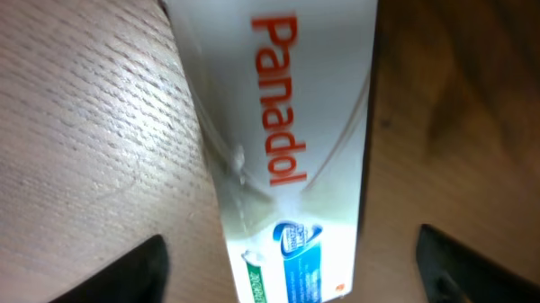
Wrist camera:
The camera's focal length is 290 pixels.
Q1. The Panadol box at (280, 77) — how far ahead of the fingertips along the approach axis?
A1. Approx. 0.9 centimetres.

